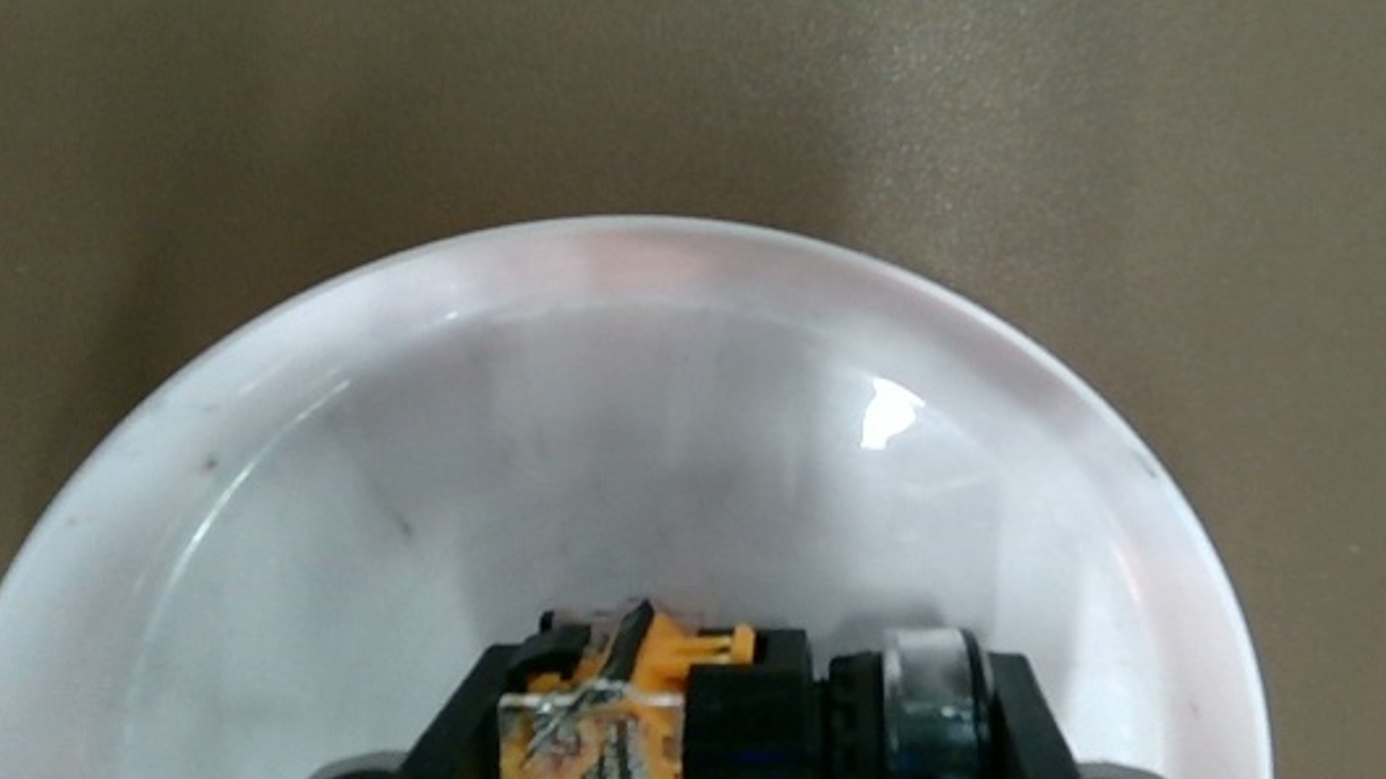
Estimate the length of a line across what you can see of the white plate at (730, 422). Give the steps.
Real span ≈ 16.0 cm
Edges: (22, 556), (1193, 519)
Span in the image = √((1193 − 22)² + (556 − 519)²) = 1172 px
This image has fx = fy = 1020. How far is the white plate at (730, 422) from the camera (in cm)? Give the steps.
Distance = focal length × real span ÷ span in the image = 1020 × 16.0 ÷ 1172 = 13.9 cm
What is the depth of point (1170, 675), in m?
0.159
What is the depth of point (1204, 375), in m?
0.163
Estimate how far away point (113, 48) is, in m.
0.140
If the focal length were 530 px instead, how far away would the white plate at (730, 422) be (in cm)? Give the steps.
Distance = focal length × real span ÷ span in the image = 530 × 16.0 ÷ 1172 = 7.2 cm
